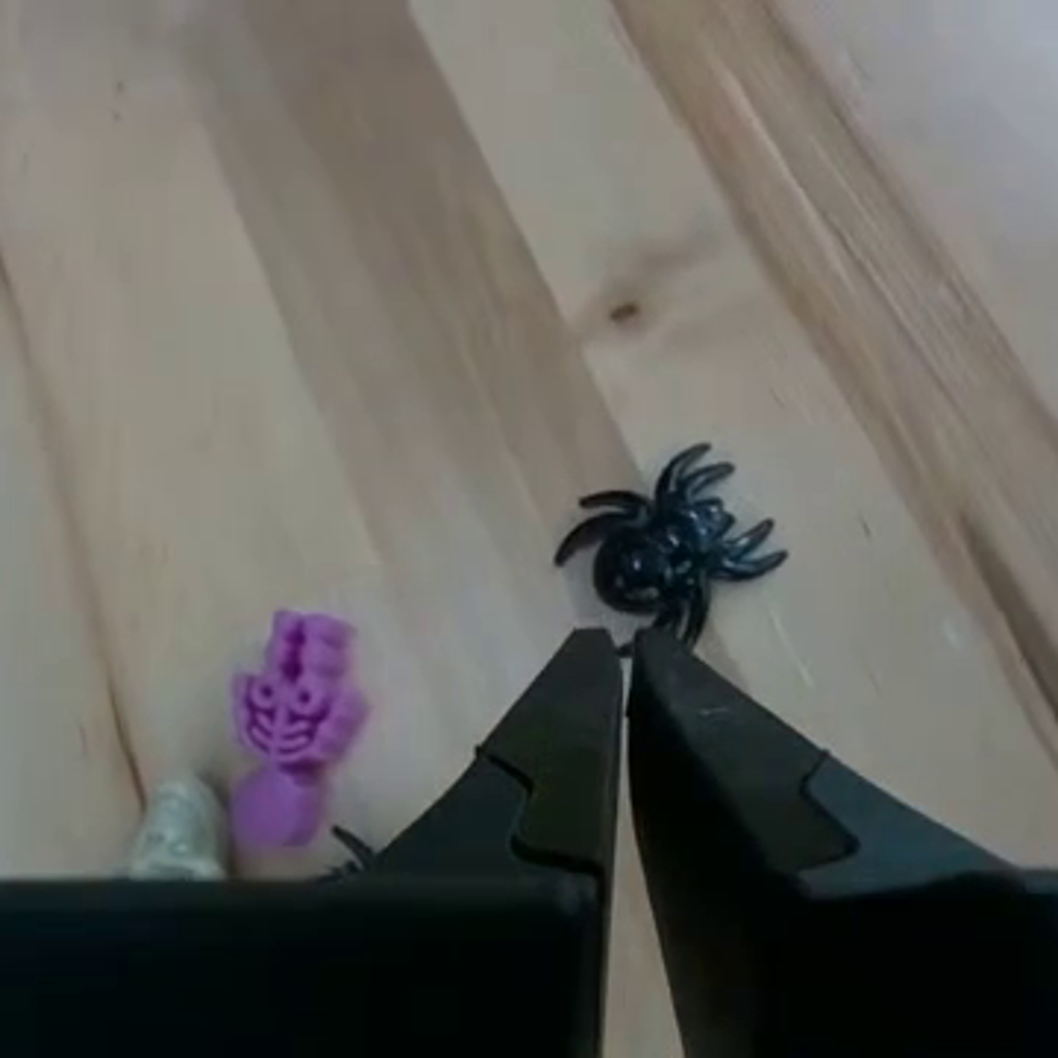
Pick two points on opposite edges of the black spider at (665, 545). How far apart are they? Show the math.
True size ≈ 2.3 cm
Opposite edges: (605, 602), (719, 496)
Apparent size = √((719 - 605)² + (602 - 496)²) = 156 px
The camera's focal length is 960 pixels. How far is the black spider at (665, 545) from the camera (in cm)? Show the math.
Depth = focal length × true size / apparent size = 960 × 2.3 / 156 = 14.2 cm
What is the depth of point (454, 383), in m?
0.156
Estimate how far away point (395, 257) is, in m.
0.162
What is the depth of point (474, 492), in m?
0.152
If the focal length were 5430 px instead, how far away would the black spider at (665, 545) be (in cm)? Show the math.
Depth = focal length × true size / apparent size = 5430 × 2.3 / 156 = 80.1 cm
